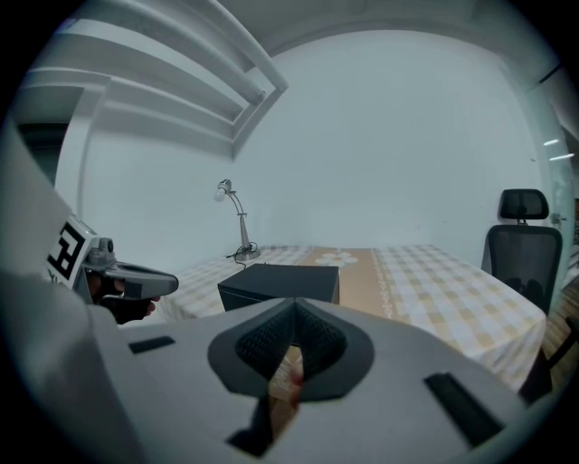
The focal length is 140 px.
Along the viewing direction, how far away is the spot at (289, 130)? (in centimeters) 73.8 cm
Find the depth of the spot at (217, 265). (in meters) 0.644 m
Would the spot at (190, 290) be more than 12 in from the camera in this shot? yes
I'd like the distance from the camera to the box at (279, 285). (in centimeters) 20.6 cm
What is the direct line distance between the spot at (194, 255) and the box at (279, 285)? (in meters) 0.727 m
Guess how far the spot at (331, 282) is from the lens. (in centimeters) 20.0 cm
